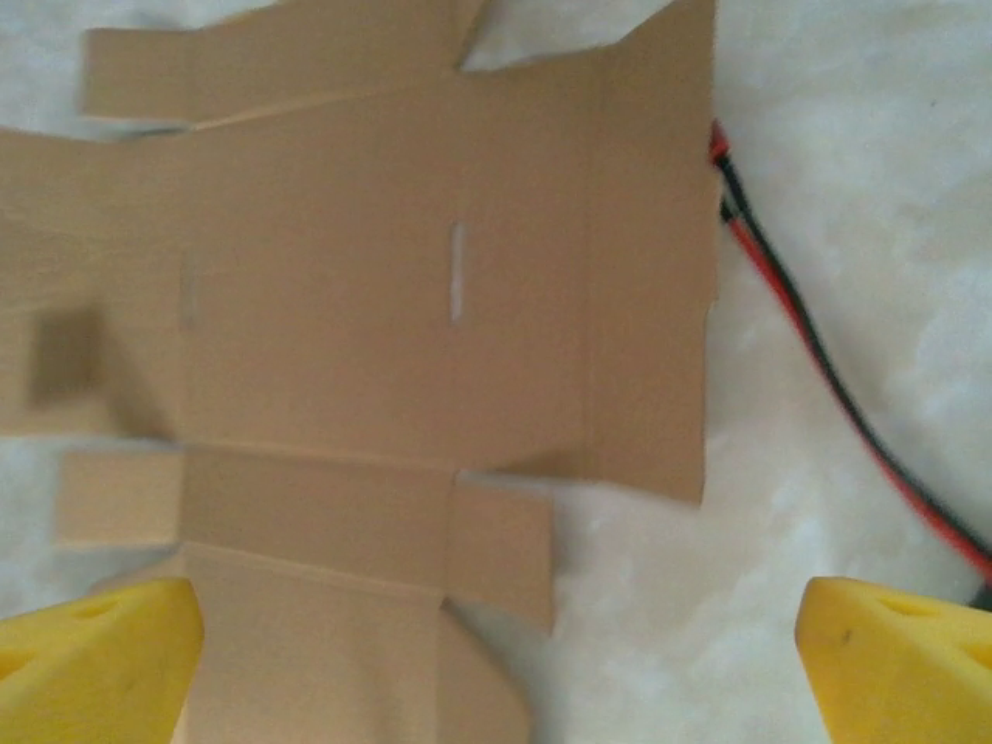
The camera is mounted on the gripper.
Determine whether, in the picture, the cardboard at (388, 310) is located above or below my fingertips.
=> Above.
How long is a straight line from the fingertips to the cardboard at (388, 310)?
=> 17.1 centimeters.
